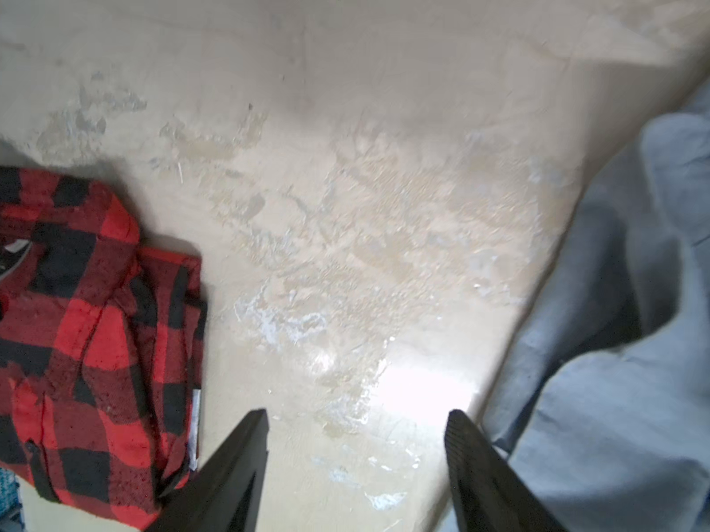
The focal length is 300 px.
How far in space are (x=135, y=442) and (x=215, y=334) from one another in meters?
0.08

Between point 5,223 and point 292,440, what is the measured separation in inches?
9.81

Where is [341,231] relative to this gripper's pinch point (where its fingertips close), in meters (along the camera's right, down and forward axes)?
(-0.008, -0.068, 0.086)

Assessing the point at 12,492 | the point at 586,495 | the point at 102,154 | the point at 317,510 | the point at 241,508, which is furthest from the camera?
the point at 12,492

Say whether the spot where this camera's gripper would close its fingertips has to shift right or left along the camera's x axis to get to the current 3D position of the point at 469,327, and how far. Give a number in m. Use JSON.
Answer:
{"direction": "right", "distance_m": 0.070}

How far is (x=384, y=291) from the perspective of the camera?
0.606 ft

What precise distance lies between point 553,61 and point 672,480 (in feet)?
0.65

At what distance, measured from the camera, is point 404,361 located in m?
0.19

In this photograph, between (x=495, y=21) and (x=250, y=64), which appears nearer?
(x=495, y=21)

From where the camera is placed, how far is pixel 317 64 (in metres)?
0.16

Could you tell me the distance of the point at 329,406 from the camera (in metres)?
0.21

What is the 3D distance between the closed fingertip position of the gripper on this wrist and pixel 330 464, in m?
0.16

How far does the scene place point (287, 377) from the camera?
21.5 cm

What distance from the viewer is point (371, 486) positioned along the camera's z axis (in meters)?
0.22

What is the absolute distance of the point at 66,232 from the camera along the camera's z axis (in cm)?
17.7

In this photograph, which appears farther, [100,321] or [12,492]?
[12,492]

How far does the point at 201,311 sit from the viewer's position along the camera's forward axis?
21.1cm

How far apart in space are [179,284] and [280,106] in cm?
12.3

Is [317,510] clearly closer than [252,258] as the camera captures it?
No

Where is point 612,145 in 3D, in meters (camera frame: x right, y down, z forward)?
(0.126, -0.055, 0.144)

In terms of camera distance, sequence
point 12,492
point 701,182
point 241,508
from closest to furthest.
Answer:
point 241,508 → point 701,182 → point 12,492

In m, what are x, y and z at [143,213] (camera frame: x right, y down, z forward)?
(-0.147, -0.035, 0.207)

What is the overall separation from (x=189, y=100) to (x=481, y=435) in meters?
0.22

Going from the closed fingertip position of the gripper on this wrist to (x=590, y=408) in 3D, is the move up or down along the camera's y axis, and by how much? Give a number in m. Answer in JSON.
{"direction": "down", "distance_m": 0.022}

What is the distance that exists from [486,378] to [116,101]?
28.9 centimetres

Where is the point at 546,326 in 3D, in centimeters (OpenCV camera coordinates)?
(10.5, 3.1, 16.4)

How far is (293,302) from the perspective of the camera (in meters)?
0.20
